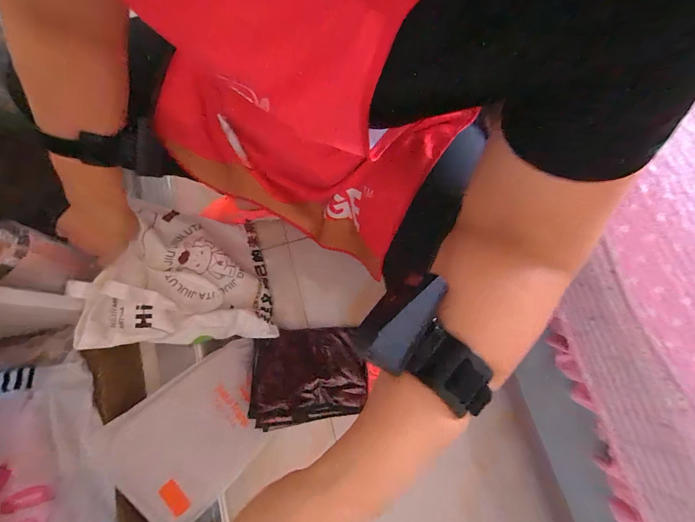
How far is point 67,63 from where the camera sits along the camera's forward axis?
0.950ft

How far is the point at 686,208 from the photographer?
33.0 centimetres

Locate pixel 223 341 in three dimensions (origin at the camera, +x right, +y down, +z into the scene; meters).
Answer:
(-0.267, 0.173, 0.654)

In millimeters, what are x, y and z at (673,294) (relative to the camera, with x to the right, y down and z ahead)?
(344, 36, 325)

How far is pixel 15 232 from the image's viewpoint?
40.7 cm

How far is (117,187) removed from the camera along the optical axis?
1.278 ft

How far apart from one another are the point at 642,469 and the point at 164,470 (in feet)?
2.175

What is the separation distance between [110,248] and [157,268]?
11.9cm

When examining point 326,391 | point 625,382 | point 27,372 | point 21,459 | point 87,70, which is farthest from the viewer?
point 326,391

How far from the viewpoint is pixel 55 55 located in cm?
28.1

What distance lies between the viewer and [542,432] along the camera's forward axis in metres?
0.522

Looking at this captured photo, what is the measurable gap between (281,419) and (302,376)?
0.086m

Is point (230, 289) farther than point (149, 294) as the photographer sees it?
Yes

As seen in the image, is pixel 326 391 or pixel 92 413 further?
pixel 326 391

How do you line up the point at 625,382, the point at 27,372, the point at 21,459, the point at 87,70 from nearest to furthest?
1. the point at 87,70
2. the point at 625,382
3. the point at 21,459
4. the point at 27,372

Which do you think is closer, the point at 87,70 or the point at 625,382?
the point at 87,70

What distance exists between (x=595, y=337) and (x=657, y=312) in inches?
2.72

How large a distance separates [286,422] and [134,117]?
1.794 feet

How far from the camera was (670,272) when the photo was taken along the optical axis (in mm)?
323

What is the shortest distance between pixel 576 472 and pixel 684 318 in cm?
28.1

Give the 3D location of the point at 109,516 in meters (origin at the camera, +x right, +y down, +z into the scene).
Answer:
(-0.347, 0.372, 0.446)

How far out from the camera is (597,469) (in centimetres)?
40.8

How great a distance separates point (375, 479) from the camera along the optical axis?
17.2 cm
